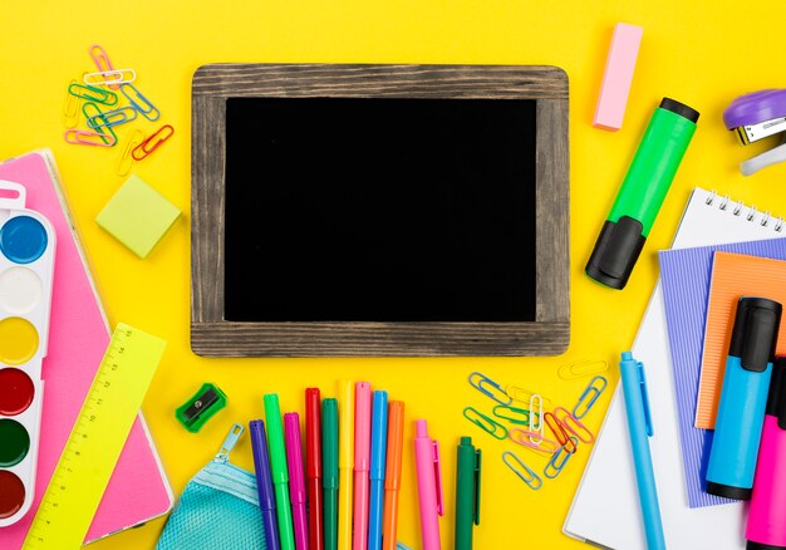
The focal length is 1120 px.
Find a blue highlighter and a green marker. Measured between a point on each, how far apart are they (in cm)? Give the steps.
Blue highlighter: pixel (742, 399), depth ≈ 61.4 cm
Green marker: pixel (642, 194), depth ≈ 63.1 cm
Gap in the image plane ≈ 12.5 cm
Depth gap = 63.1 - 61.4 = 1.7 cm
Straight-line distance = √(gap in the image plane² + depth gap²) = √(12.5² + 1.7²) = 12.6 cm
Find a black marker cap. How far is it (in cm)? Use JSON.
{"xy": [617, 253], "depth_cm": 62.9}
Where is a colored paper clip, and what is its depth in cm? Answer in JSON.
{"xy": [581, 369], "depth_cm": 63.8}
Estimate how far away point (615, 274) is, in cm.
63.1
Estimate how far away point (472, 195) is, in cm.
62.8
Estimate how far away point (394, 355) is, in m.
0.63
